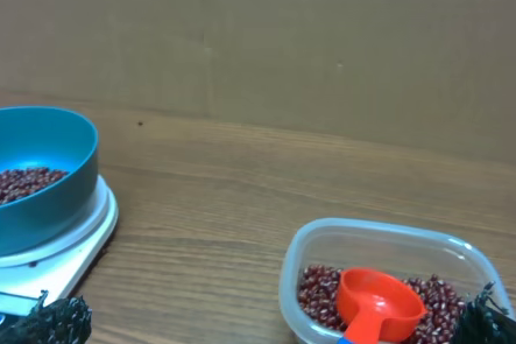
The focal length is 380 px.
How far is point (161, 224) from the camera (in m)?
0.408
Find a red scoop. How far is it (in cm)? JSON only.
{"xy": [373, 287], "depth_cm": 31.2}
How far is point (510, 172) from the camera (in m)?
0.535
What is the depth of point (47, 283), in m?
0.311
